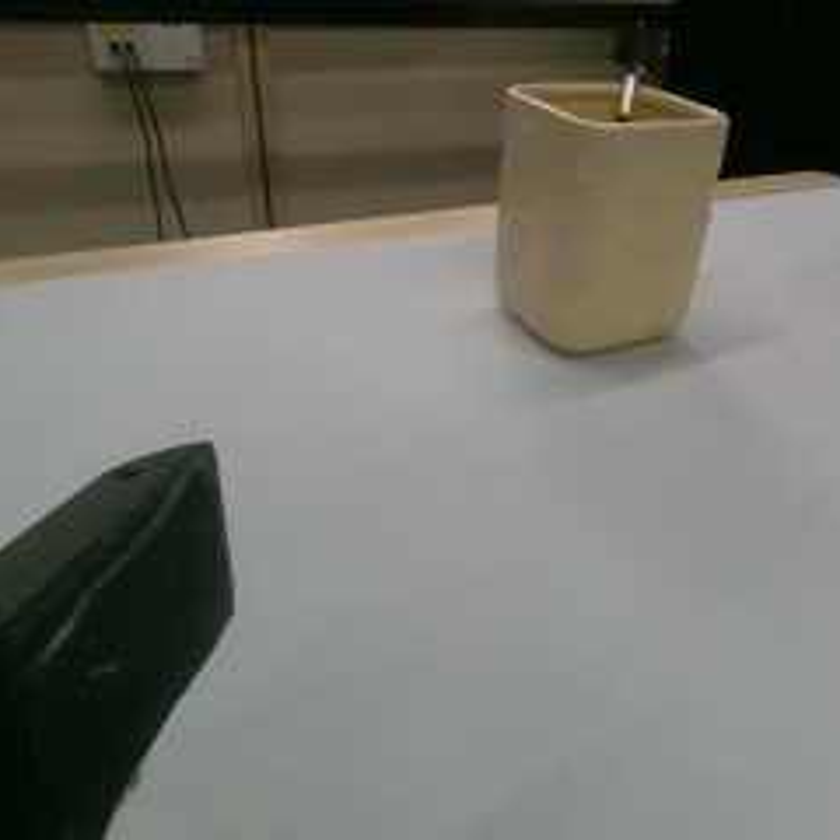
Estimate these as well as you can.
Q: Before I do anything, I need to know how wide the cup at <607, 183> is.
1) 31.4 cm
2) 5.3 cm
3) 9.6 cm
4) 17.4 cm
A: 3)
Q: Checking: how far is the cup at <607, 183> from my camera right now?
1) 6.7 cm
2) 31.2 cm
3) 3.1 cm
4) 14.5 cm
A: 2)
